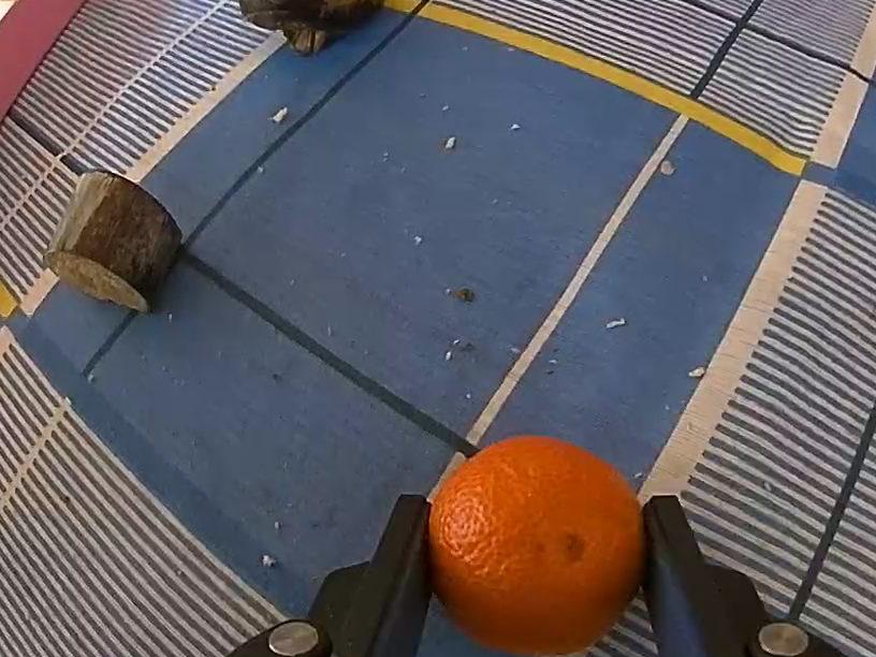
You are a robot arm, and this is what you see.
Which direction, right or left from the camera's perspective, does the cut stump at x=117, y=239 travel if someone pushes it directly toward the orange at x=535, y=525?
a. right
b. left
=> a
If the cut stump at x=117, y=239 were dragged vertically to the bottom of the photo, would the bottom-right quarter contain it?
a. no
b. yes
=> a
